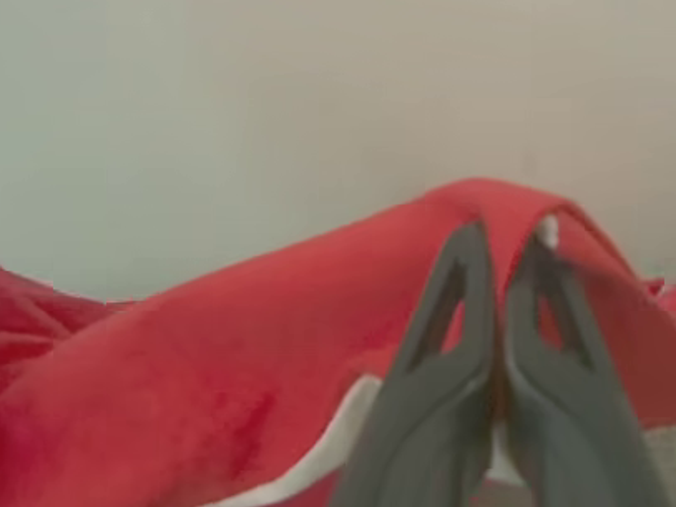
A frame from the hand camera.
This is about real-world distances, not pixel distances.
A straight line from the spot at pixel (x=37, y=235) to the spot at pixel (x=39, y=241) would be 0.6 cm long.
The camera's distance to the spot at pixel (x=191, y=120) comes out to 45.2 cm.
The camera sees the spot at pixel (x=558, y=87) at a depth of 34.4 cm.
The estimated distance from the spot at pixel (x=37, y=29) to the spot at pixel (x=558, y=87) is 27.5 cm.
Looking through the camera, the spot at pixel (x=37, y=29) is about 45.8 cm away.
